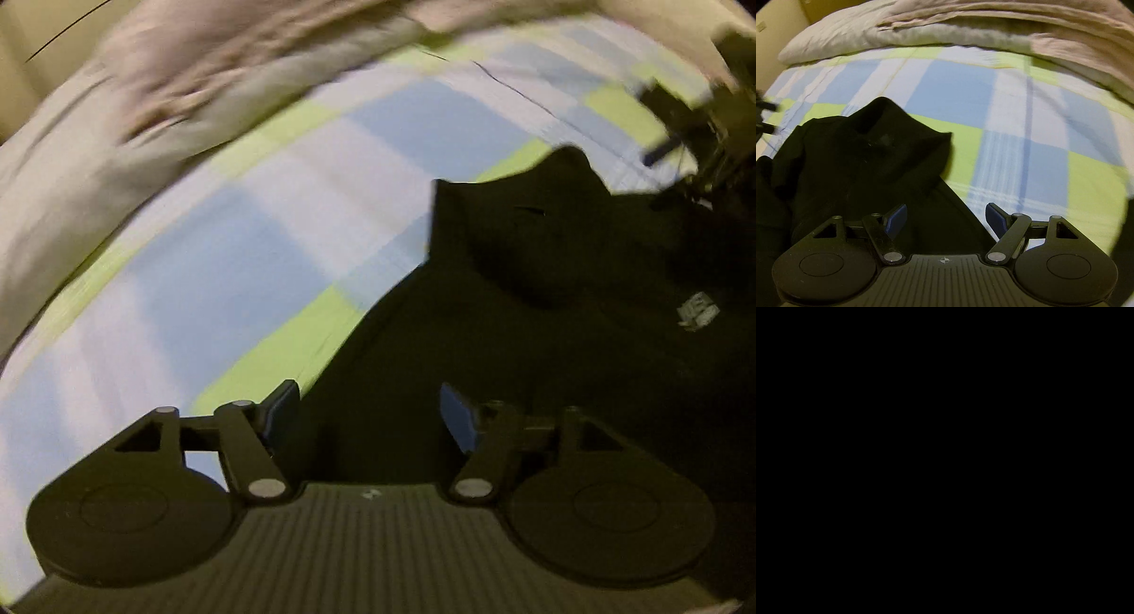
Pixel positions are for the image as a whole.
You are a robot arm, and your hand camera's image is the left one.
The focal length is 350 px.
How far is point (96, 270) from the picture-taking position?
0.28m

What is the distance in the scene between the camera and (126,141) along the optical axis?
0.871 ft

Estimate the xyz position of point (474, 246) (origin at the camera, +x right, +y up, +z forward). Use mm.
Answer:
(71, 47, 254)

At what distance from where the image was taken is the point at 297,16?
1.022ft

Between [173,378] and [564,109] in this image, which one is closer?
[173,378]

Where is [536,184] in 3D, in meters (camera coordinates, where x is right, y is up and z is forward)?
(0.138, 0.110, 0.274)

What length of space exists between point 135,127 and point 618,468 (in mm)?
434

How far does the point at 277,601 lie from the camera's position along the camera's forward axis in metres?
0.04

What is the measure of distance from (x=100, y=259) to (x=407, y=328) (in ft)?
1.07

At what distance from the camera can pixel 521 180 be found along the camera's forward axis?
0.28m

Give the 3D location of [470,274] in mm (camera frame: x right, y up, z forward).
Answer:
(65, 25, 247)

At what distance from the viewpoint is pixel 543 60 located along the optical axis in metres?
0.41

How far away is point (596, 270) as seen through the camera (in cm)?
23.8

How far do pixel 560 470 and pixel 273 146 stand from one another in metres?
0.37

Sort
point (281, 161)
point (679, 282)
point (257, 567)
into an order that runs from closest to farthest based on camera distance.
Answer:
point (257, 567), point (679, 282), point (281, 161)

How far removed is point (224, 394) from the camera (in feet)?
0.74

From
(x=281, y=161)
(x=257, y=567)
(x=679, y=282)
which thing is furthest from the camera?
(x=281, y=161)

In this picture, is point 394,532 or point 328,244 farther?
point 328,244

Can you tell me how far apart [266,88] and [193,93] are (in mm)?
88

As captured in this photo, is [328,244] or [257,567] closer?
[257,567]

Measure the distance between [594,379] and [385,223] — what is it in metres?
0.20

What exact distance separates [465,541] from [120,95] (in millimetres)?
451

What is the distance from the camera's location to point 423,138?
1.064 feet
